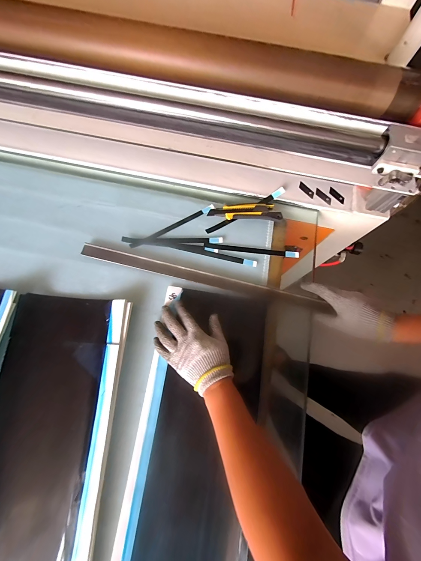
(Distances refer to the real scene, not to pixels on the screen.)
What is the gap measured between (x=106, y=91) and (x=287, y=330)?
0.830 m

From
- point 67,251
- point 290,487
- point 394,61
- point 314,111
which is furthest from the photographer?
point 394,61

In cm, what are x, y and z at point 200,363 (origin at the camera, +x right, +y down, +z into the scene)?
(-1.7, 14.0, 40.4)

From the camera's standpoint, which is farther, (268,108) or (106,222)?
(106,222)

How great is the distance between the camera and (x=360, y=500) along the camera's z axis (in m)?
0.355

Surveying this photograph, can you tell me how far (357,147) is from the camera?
1.310 feet

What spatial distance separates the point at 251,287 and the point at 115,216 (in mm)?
326

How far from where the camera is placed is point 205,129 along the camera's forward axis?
419mm

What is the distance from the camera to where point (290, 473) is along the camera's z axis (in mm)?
291

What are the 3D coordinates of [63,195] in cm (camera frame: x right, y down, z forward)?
(-32.3, -18.7, 52.4)

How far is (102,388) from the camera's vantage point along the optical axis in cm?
39.9

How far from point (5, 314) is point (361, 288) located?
1565 millimetres

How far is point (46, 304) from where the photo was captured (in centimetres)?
44.6

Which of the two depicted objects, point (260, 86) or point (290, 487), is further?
point (260, 86)

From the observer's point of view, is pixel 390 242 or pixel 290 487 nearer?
pixel 290 487

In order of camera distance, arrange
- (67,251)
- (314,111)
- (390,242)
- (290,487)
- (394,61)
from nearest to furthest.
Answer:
(290,487) → (314,111) → (67,251) → (394,61) → (390,242)

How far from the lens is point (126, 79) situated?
0.385 meters

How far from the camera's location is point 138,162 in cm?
54.0

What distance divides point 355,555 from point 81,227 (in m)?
0.717

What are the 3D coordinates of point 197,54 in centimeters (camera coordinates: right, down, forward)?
(-2.0, -36.7, 38.7)

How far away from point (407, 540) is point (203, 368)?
0.275m

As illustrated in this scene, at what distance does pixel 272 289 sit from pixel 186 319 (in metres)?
0.182

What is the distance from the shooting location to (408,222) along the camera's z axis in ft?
4.562
